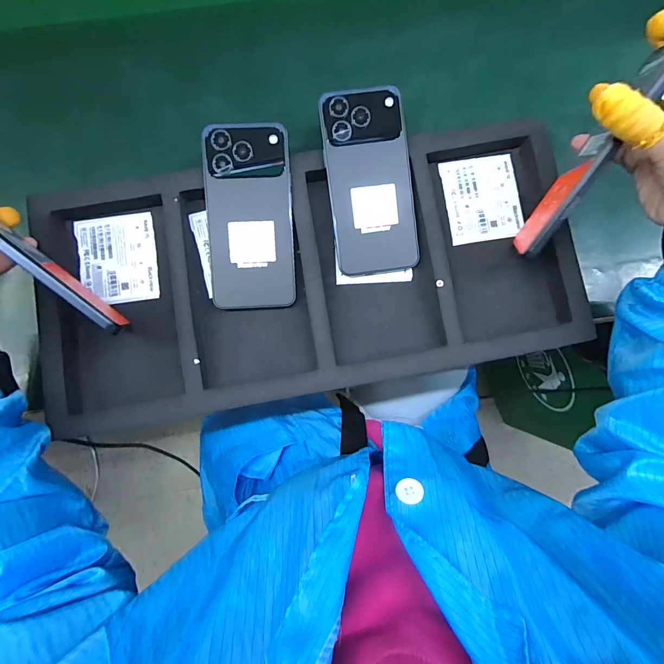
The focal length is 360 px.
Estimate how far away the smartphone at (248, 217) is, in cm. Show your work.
Edges: (244, 123), (253, 309)
Physical size across the line of sight ≈ 16.8 cm
Apparent size = √((253 − 244)² + (309 − 123)²) = 186 px
Depth = focal length × physical size / apparent size = 360 × 16.8 / 186 = 32.5 cm
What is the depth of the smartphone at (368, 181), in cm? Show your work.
Edges: (358, 89), (380, 274)
Physical size across the line of sight ≈ 17.1 cm
Apparent size = √((380 − 358)² + (274 − 89)²) = 186 px
Depth = focal length × physical size / apparent size = 360 × 17.1 / 186 = 33.1 cm
